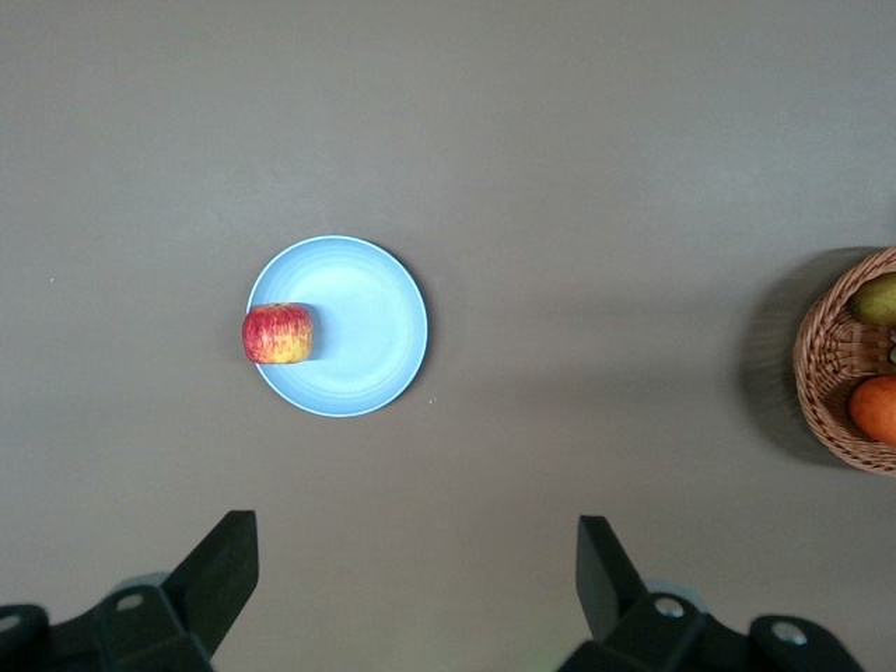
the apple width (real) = 70 millimeters
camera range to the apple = 548 millimeters
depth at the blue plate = 611 millimeters
